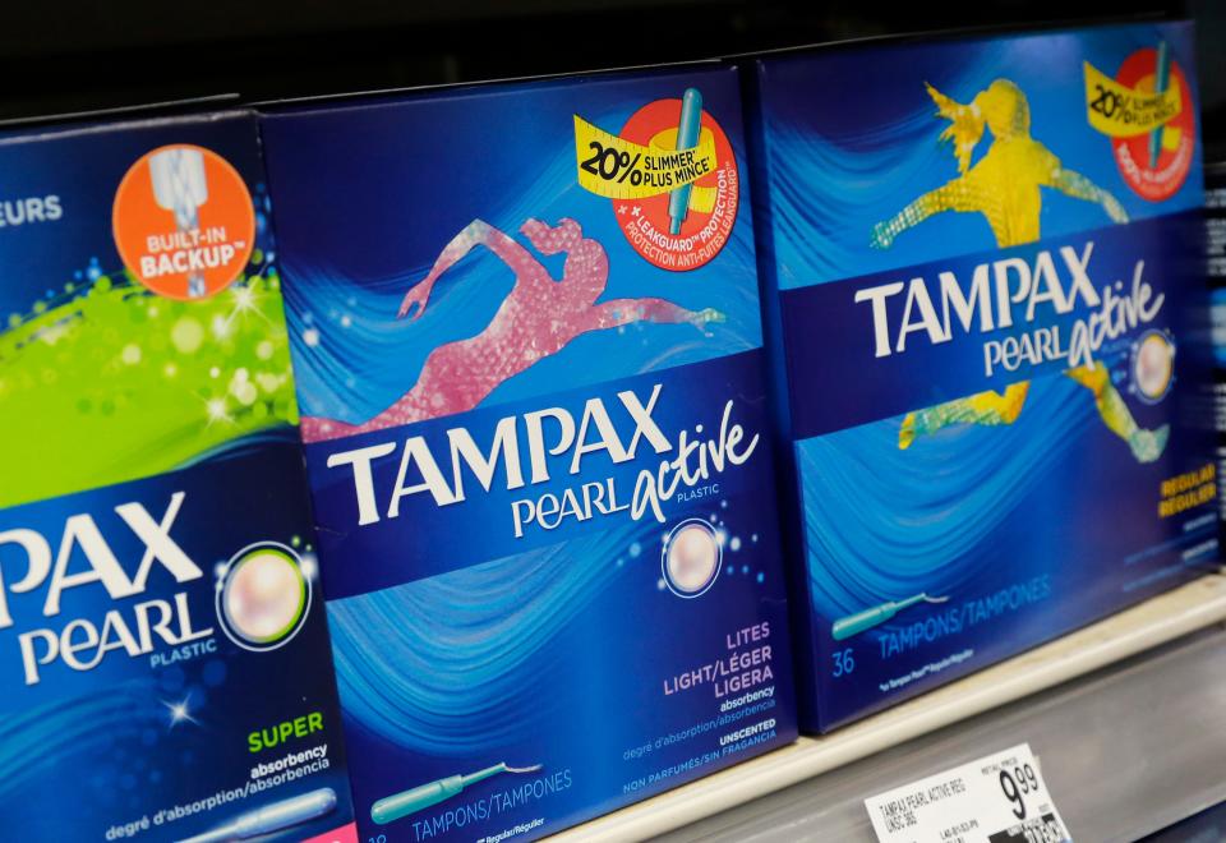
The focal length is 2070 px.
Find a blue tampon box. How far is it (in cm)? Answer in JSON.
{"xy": [982, 345], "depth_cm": 55.1}
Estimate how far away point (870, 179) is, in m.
0.524
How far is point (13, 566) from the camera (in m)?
0.416
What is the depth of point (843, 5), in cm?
67.1
